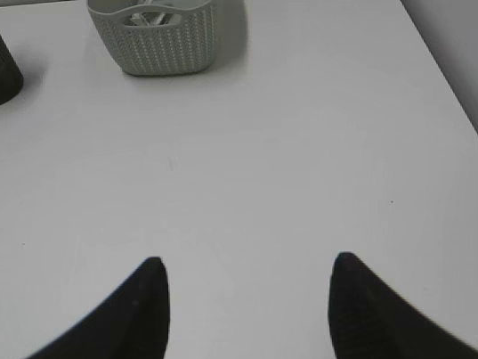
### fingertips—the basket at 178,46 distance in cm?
42.6

